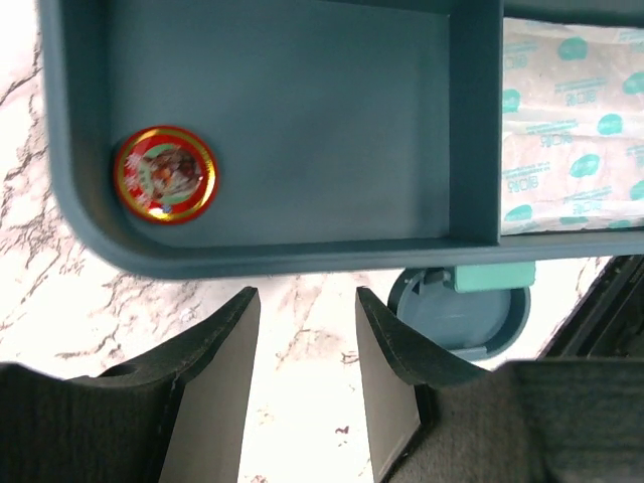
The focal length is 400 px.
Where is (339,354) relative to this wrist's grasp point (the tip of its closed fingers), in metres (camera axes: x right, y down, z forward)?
(0.016, 0.048, 0.094)

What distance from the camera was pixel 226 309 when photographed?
0.393ft

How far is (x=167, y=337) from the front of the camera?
0.683 feet

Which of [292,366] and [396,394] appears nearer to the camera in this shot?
[396,394]

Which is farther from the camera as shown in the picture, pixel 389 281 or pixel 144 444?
pixel 389 281

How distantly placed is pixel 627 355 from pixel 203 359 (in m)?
0.377

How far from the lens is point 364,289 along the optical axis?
0.473 ft

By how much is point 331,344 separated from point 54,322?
0.147 m

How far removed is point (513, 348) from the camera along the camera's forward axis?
11.57 inches

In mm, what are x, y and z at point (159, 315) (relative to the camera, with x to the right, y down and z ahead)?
(-87, 36, 206)

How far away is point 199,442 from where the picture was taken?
8.0 centimetres

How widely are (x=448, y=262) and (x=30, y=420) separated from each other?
3.65 inches

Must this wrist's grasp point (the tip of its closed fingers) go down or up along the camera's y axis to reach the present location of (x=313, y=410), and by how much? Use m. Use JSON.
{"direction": "down", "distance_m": 0.081}

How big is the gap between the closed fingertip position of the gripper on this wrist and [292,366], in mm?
100

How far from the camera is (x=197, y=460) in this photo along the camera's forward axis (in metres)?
0.079

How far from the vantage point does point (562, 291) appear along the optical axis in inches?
12.09

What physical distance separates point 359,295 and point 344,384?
5.16 inches

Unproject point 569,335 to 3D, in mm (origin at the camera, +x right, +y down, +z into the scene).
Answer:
(194, 71, 312)

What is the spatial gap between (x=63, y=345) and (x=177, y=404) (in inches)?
6.36

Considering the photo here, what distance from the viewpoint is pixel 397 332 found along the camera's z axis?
9.8cm

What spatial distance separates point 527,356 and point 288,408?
0.619ft

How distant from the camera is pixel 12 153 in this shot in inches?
7.05

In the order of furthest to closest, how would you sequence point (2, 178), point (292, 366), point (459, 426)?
point (292, 366) > point (2, 178) > point (459, 426)

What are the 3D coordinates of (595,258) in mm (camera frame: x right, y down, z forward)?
(219, 10, 317)

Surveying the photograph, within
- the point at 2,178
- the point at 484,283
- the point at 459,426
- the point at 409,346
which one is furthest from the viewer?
the point at 2,178

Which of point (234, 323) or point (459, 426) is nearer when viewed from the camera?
point (459, 426)

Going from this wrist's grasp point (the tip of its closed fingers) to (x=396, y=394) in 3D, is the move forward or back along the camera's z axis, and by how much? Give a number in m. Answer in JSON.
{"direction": "back", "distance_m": 0.082}
